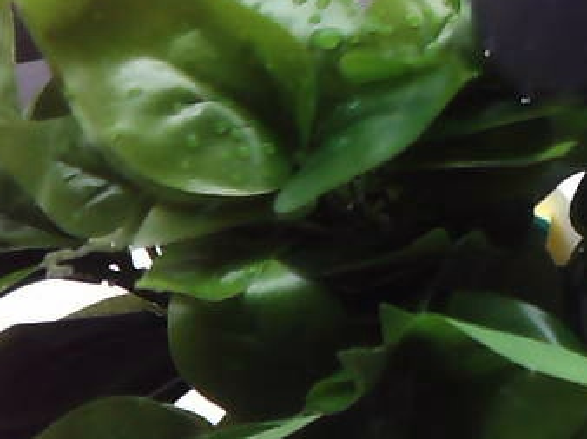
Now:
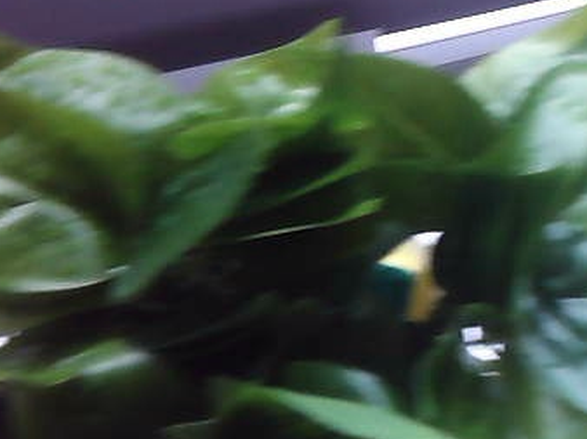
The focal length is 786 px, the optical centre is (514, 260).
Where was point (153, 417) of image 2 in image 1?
[305, 344]
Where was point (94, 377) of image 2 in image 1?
[257, 297]
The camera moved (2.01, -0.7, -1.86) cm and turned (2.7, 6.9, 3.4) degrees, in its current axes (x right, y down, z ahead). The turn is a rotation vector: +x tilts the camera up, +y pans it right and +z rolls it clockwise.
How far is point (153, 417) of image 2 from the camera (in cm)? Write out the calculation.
Match in image 1: (305, 344)
Lens distortion: small
Corrected for the turn = (305, 344) rotated by (-2.7, -6.9, -3.4) degrees = (205, 402)
Disparity in x = 205 − 153 = 52 px
Pixels from centre = 205 − 514 = -309 px
Depth = (focal length × move right − pixels from centre × move ahead) / disparity = (786 × 2.01 − (-309) × (-1.86)) / 52 = (1579.86 − 574.74) / 52 = 1005.12 / 52 = 19.3 cm
